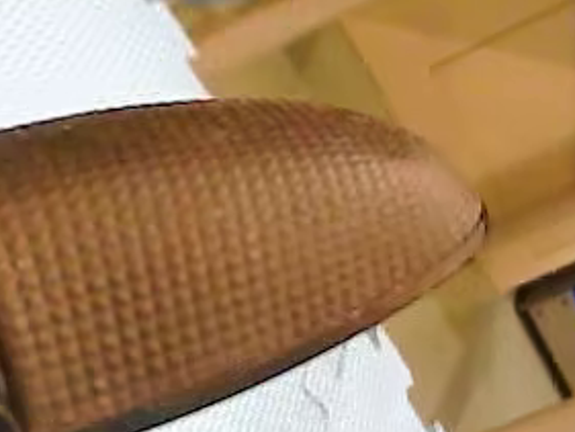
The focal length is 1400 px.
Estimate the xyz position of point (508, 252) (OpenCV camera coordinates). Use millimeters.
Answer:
(402, 63, 2446)

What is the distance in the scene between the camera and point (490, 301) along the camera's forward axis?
246.5 cm

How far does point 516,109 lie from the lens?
2.34 m

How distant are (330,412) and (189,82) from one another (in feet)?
0.44

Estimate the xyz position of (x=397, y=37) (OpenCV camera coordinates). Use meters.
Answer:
(0.193, -0.300, 2.318)

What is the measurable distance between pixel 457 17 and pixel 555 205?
15.11 inches

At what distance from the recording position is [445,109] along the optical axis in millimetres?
2364

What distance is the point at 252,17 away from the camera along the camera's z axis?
161.7 centimetres

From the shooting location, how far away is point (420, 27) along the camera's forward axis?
7.556 feet

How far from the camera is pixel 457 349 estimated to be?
221.0cm

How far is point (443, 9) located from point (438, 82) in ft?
0.44

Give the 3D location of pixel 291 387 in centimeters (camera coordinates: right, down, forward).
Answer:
(0.2, 6.0, 48.7)

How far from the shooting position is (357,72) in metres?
2.30

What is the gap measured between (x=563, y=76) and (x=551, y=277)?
0.41 metres

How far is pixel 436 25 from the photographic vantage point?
2298 millimetres

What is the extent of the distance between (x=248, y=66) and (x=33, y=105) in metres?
1.50

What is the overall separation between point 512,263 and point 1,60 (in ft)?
6.91

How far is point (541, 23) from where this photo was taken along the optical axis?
2.26 m
